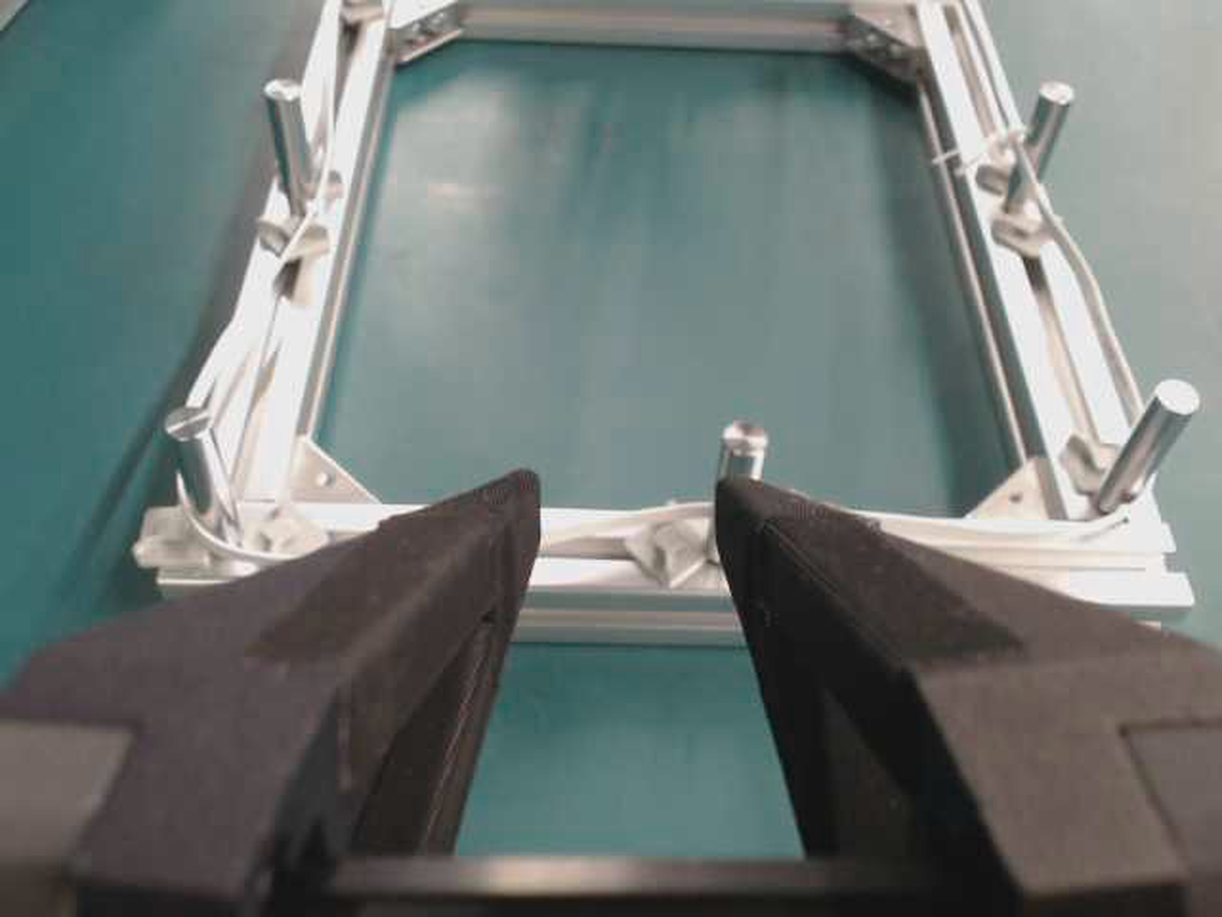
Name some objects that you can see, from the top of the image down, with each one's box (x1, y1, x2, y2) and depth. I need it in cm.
aluminum frame: [134, 0, 1193, 644], 38.3 cm
white cable: [185, 2, 342, 407], 41.5 cm
white cable: [960, 4, 1142, 422], 46.5 cm
metal peg: [263, 80, 317, 216], 43.5 cm
metal peg: [1004, 82, 1075, 214], 43.2 cm
metal peg: [1094, 380, 1199, 514], 33.9 cm
metal peg: [164, 407, 241, 543], 34.0 cm
metal peg: [706, 420, 769, 562], 32.3 cm
white cable: [176, 476, 296, 567], 35.2 cm
white cable: [540, 501, 712, 552], 36.9 cm
white cable: [850, 506, 1130, 543], 37.2 cm

